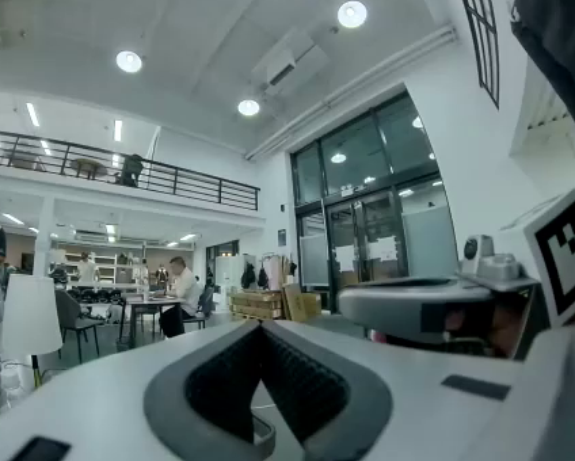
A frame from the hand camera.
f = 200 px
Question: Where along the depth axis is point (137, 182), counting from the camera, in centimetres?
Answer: 385.1 centimetres

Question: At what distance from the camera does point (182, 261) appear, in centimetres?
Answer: 248.5 centimetres

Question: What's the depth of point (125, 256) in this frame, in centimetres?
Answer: 338.9 centimetres

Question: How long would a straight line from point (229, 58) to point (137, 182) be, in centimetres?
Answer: 359.6 centimetres

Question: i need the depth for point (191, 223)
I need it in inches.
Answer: 190.4 inches

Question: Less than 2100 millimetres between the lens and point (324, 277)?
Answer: No

